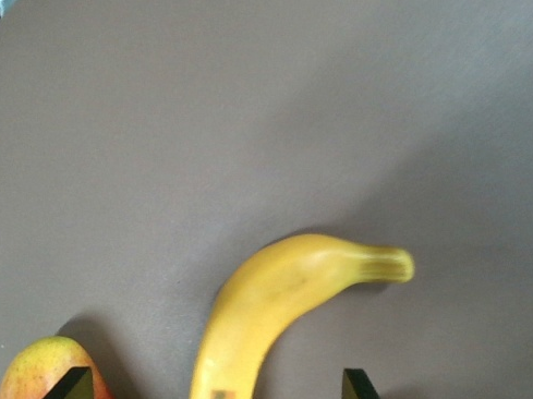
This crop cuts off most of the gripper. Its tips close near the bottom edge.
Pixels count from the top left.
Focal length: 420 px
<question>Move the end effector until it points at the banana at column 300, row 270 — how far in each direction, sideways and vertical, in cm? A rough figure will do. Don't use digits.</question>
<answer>right by four centimetres, then up by four centimetres</answer>
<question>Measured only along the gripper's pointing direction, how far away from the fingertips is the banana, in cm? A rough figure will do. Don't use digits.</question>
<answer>four centimetres</answer>
